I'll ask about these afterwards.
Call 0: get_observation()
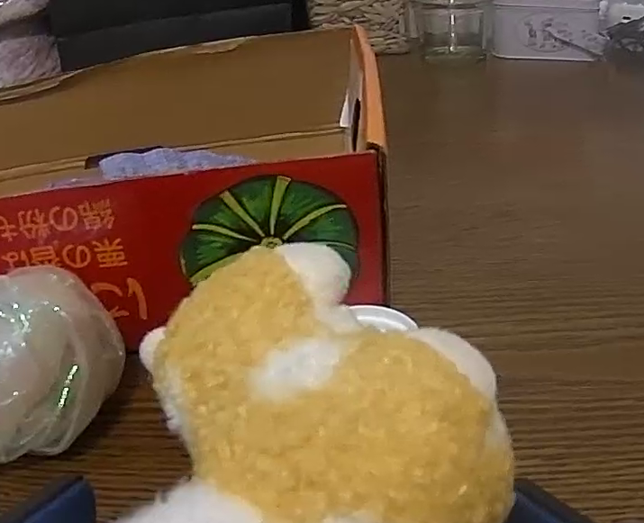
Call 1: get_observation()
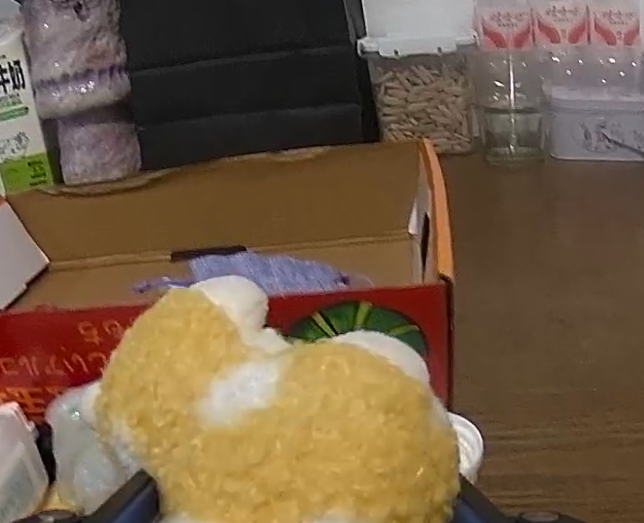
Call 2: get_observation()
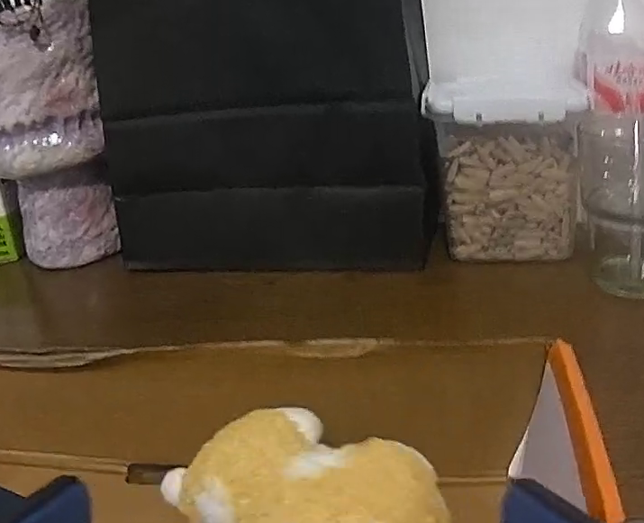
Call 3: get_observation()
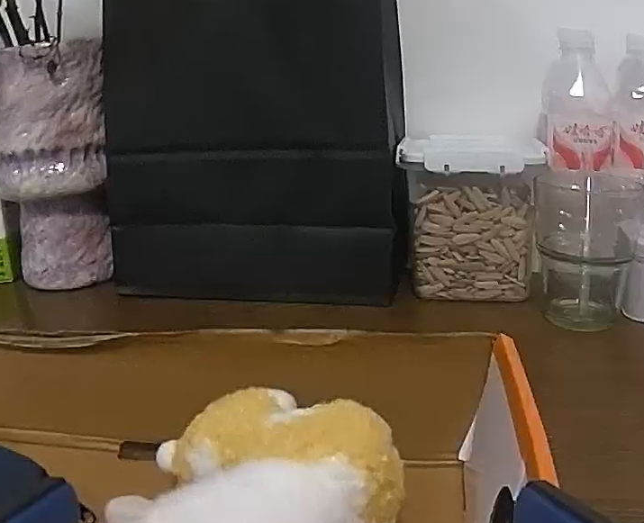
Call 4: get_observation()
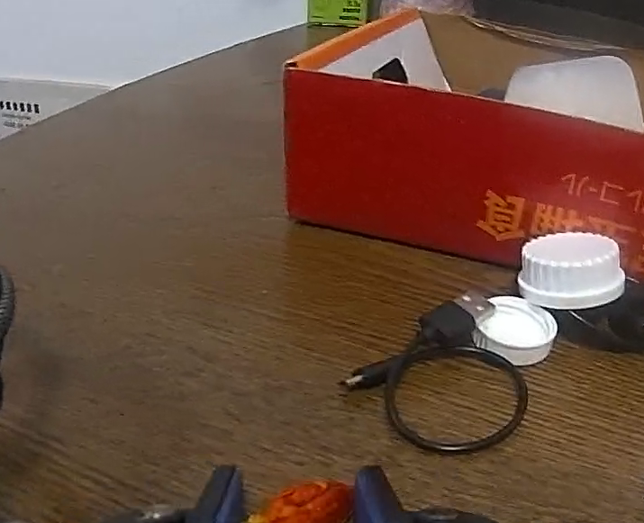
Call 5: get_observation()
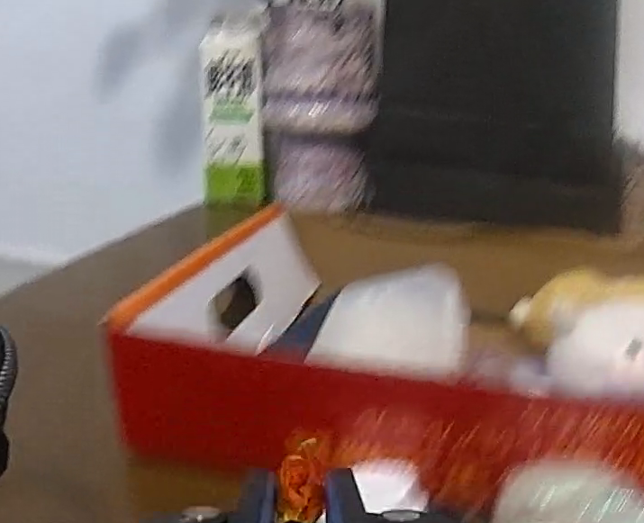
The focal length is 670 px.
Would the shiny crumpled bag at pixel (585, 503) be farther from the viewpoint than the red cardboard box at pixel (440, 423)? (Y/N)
N
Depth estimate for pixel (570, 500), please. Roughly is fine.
20cm
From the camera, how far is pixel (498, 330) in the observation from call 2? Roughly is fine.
41cm
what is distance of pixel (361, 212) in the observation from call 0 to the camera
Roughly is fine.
22cm
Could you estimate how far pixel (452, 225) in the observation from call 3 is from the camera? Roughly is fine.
54cm
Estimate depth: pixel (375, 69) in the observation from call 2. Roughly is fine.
46cm
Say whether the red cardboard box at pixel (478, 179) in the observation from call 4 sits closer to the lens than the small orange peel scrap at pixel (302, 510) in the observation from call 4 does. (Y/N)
N
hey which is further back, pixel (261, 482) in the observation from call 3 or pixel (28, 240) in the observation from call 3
pixel (28, 240) in the observation from call 3
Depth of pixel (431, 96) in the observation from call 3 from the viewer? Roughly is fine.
62cm
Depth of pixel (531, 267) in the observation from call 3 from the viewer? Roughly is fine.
54cm
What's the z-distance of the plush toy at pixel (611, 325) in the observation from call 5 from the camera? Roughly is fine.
33cm
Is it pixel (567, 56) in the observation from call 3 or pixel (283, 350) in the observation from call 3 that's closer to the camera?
pixel (283, 350) in the observation from call 3
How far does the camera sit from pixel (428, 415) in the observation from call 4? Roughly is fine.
20cm
